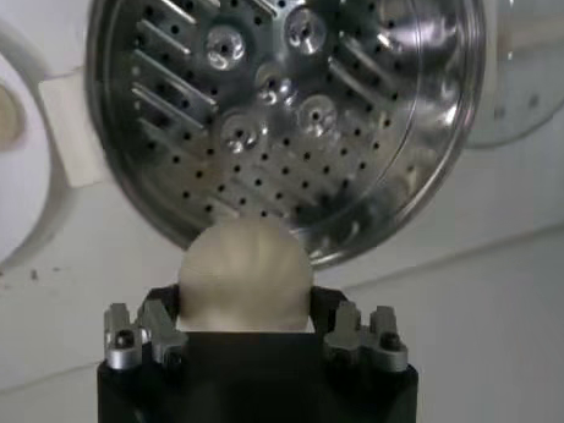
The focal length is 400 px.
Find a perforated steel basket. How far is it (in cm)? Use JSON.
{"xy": [319, 84], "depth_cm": 36.2}
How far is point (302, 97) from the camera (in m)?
0.363
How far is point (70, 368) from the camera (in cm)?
56.4
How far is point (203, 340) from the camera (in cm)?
16.5
